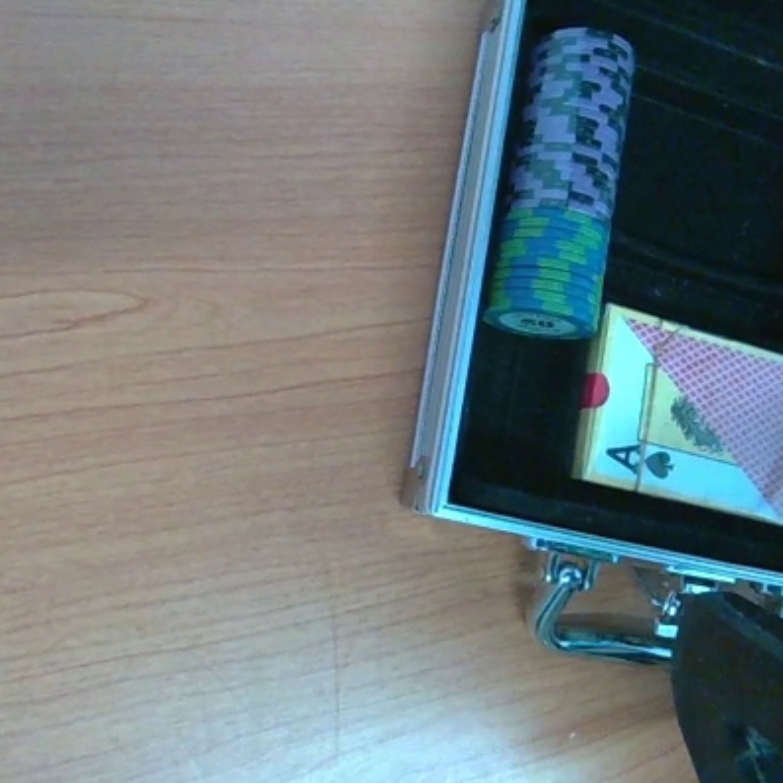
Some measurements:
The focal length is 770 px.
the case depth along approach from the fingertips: 247 mm
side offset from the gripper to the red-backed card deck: right by 135 mm
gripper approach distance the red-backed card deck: 174 mm
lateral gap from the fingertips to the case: right by 195 mm
